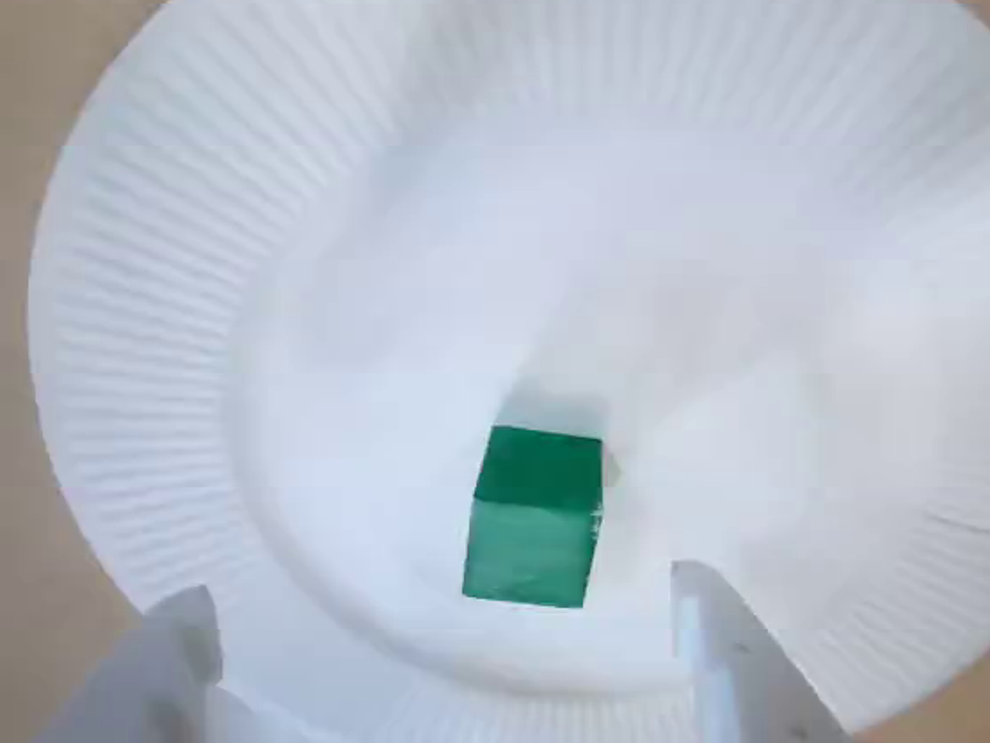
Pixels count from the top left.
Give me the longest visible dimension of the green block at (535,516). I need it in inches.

1.3in

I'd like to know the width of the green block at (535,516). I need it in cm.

2.3cm

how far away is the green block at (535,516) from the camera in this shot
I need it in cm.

10.6cm

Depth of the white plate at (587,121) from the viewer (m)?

0.100m

